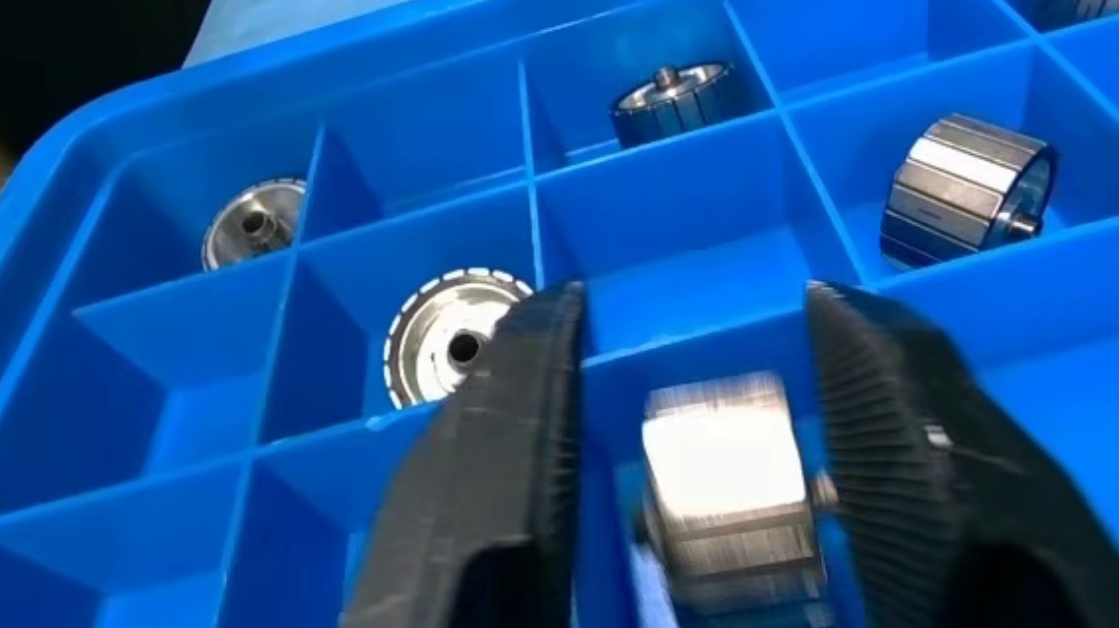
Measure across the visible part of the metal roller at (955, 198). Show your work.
Real size ≈ 2.8 cm
Edges: (895, 181), (1040, 223)
Size in pixels = sqrt((1040 - 895)^2 + (223 - 181)^2) = 151 px
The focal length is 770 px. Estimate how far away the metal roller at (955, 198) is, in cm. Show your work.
Depth = focal length * real size / size in pixels = 770 * 2.8 / 151 = 14.3 cm
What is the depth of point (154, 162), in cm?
19.0
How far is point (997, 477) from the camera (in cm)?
6.4
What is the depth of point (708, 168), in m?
0.159
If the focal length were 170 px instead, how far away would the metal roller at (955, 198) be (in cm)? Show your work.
Depth = focal length * real size / size in pixels = 170 * 2.8 / 151 = 3.2 cm
